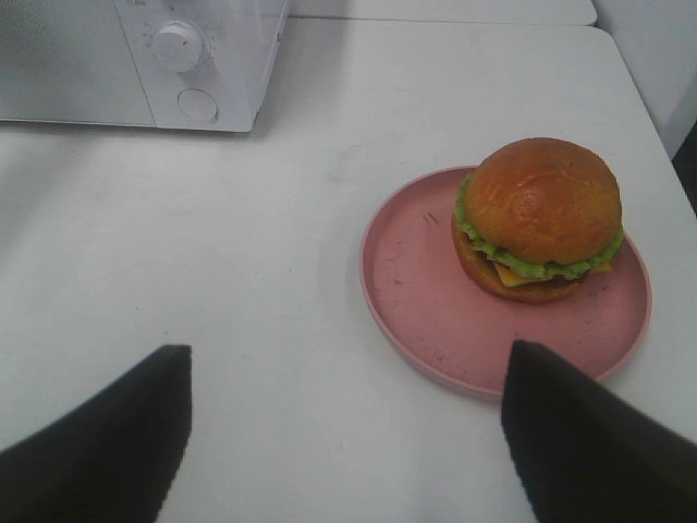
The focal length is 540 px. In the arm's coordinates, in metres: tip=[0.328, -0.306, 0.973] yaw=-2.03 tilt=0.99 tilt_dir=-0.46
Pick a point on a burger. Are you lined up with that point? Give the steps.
Burger: pixel (539, 219)
Where the gripper would land if lowered straight down: below the picture
Offset right in the picture ≈ 0.130 m
Offset up in the picture ≈ 0.175 m
Picture right, in the arm's axes = (cos(yaw), sin(yaw)) = (cos(-2.03), sin(-2.03)) = (-0.443, -0.896)
Picture up, in the arm's axes = (-sin(yaw), cos(yaw)) = (0.896, -0.443)
Move = offset right × picture right + offset up × picture up = 0.130 × (-0.443, -0.896) + 0.175 × (0.896, -0.443) = (0.099, -0.194) m
New position = tip + move = (0.328, -0.306) + (0.099, -0.194) = (0.427, -0.500) m
Length of the move = √(0.099² + (-0.194)²) = 0.218 m
Lined up (within 0.02 m)? 0.218 ≥ 0.02, so no
